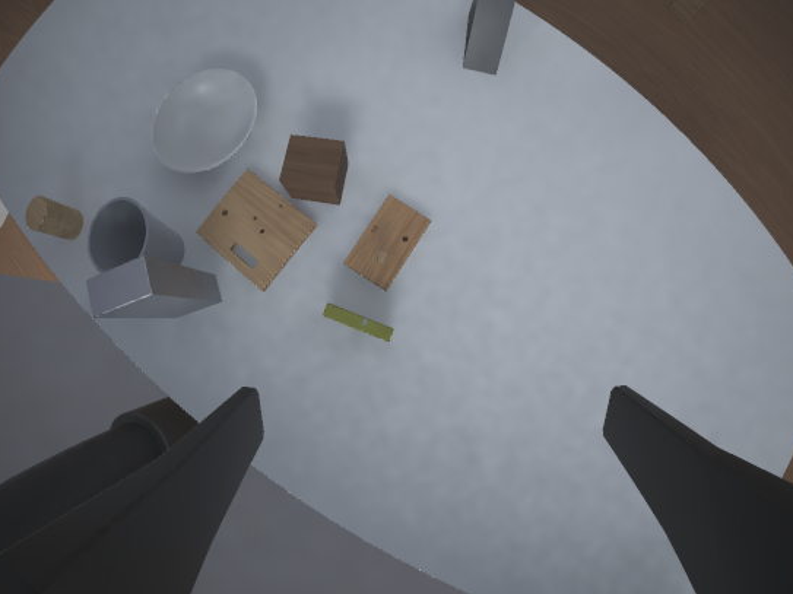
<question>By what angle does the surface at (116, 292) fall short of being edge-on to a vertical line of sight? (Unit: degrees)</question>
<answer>90 degrees</answer>
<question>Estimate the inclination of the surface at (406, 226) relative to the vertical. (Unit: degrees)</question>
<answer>90 degrees</answer>
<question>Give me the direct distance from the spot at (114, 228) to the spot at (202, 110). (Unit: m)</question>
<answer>0.178 metres</answer>
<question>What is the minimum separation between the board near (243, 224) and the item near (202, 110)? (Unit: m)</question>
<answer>0.022 metres</answer>
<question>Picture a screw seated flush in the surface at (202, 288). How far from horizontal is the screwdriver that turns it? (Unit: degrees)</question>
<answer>0 degrees</answer>
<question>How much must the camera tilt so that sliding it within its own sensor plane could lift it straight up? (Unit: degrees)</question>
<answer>86 degrees</answer>
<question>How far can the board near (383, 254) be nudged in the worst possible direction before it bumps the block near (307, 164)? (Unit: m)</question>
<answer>0.038 metres</answer>
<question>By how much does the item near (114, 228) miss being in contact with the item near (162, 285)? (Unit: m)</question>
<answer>0.008 metres</answer>
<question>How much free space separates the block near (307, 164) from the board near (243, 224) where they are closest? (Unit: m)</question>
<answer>0.005 metres</answer>
